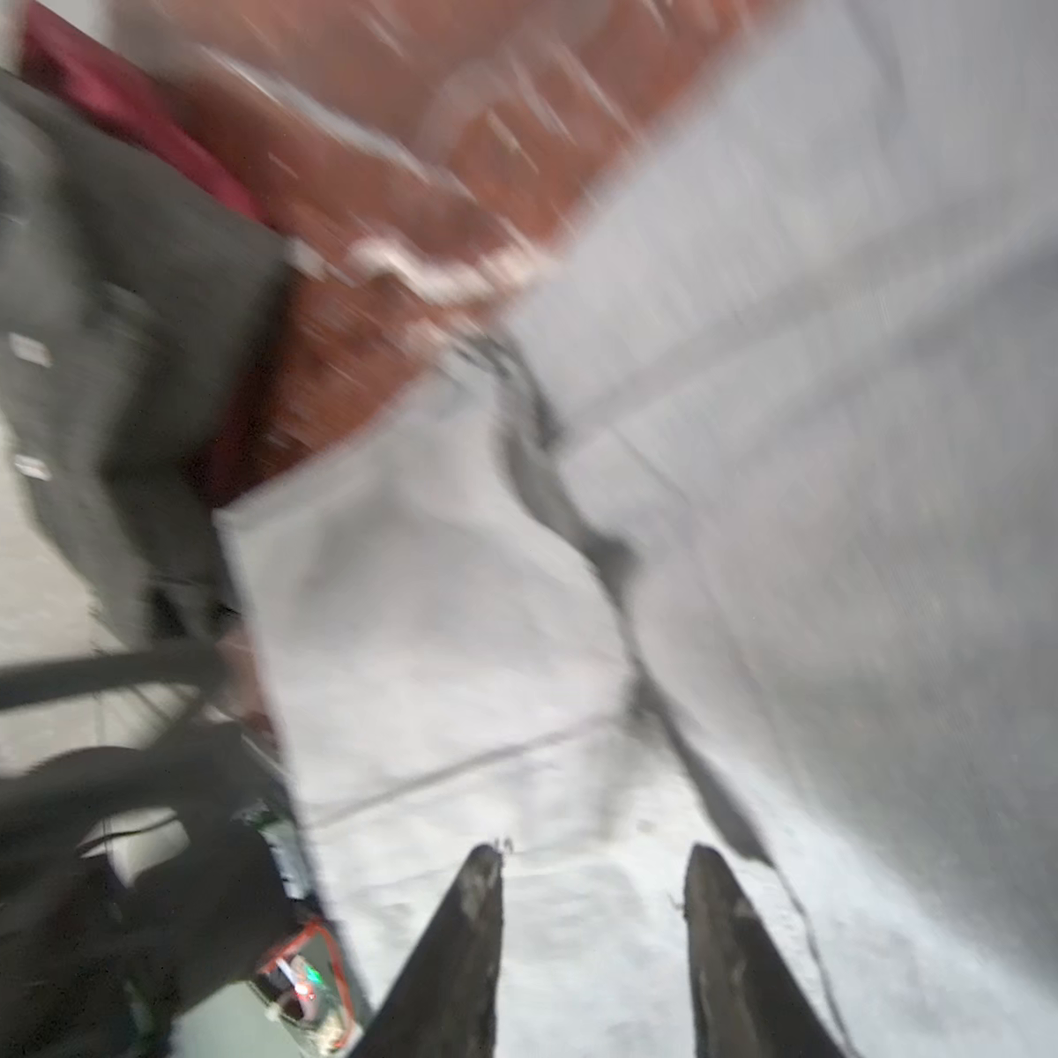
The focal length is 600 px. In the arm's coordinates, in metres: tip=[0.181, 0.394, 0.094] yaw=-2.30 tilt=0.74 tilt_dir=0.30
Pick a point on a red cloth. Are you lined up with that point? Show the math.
Red cloth: at (70, 63)
Where the gripper would land if lowered vertically: (760, 714)
Gap right in the picture ≈ -0.311 m
Gap up in the picture ≈ 0.231 m
Picture right, in the arm's axes = (cos(yaw), sin(yaw)) = (cos(-2.30), sin(-2.30)) = (-0.666, -0.746)
Picture up, in the arm's axes = (-sin(yaw), cos(yaw)) = (0.746, -0.666)
Move = gap right × picture right + gap up × picture up = -0.311 × (-0.666, -0.746) + 0.231 × (0.746, -0.666) = (0.379, 0.078) m
New position = tip + move = (0.181, 0.394) + (0.379, 0.078) = (0.560, 0.472) m
Length of the move = √(0.379² + 0.078²) = 0.387 m
Lined up (within 0.02 m)? 0.387 ≥ 0.02, so no
